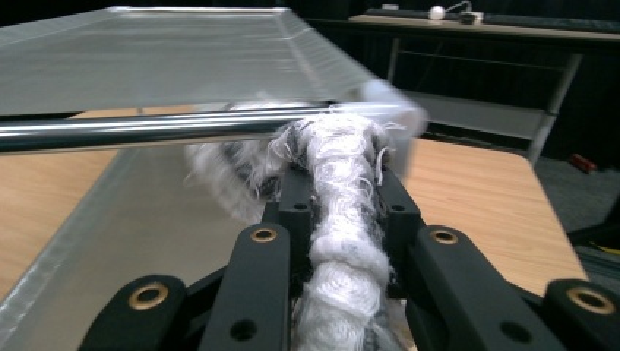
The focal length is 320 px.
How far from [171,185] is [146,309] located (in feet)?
1.28

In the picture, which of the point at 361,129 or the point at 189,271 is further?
the point at 189,271

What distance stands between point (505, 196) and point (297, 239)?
0.41 meters

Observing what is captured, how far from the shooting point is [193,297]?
0.209 ft

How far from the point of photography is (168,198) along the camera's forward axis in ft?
1.27

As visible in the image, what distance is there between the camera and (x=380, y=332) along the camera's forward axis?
6.8 centimetres

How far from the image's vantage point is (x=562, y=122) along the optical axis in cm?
165.8

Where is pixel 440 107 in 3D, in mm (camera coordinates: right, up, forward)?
(674, 348, 1624)

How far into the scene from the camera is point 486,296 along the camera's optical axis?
0.06 meters

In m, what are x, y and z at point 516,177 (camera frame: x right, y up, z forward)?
(0.291, -0.003, 0.442)

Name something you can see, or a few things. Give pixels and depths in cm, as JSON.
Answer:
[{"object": "cloth", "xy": [344, 242], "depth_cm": 7.3}]

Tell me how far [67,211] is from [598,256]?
1.58m

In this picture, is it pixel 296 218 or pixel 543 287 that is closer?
pixel 296 218

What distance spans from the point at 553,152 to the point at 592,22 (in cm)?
87.7

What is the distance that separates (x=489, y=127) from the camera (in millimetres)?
1561

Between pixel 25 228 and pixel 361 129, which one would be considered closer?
pixel 361 129

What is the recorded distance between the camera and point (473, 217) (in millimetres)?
367

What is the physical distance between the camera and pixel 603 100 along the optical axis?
1557 millimetres
